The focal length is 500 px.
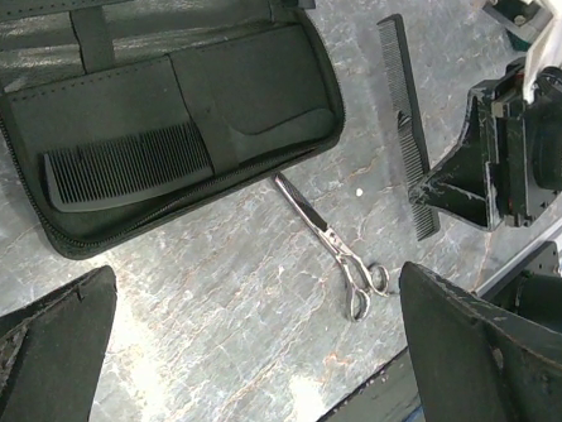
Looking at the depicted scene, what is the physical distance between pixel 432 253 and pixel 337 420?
0.175 metres

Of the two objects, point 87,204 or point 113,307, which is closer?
point 113,307

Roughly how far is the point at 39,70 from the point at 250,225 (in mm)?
157

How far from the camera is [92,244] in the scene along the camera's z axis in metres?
0.252

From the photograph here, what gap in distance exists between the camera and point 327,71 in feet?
1.163

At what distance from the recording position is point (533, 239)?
59.8cm

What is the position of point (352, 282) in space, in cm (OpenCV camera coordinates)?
(5.6, 5.6, 38.9)

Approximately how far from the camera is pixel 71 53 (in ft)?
0.815

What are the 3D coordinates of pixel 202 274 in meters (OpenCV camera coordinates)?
(-0.049, 0.040, 0.309)

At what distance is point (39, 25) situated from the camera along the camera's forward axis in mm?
236

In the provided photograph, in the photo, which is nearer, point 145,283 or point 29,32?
point 29,32

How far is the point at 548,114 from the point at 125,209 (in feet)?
0.839

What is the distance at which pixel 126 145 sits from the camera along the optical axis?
26.6cm

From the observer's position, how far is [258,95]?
32.3 centimetres

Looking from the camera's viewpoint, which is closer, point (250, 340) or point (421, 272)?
point (421, 272)

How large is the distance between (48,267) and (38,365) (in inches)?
6.71

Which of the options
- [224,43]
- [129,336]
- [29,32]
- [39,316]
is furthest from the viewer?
[224,43]

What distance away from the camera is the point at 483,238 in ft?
1.717

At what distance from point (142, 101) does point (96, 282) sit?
16.6 centimetres

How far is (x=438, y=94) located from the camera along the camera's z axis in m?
0.467

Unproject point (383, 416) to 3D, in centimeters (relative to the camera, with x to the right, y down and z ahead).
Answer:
(8.7, 17.5, 42.2)

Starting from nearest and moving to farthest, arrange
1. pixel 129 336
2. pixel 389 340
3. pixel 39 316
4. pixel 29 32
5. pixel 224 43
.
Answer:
pixel 39 316
pixel 29 32
pixel 129 336
pixel 224 43
pixel 389 340

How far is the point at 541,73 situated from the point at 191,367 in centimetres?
27.4
